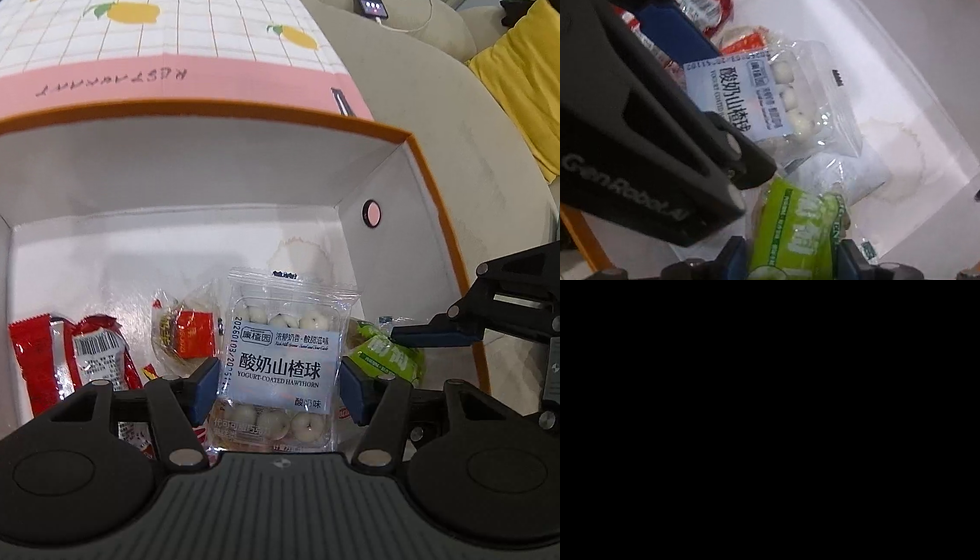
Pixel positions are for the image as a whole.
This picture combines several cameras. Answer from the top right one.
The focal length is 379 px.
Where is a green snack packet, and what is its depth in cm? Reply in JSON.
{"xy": [793, 248], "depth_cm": 13.1}
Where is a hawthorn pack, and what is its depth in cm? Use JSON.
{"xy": [768, 100], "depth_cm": 16.5}
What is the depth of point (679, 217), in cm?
8.7
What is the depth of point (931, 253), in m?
0.188
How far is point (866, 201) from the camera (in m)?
0.244
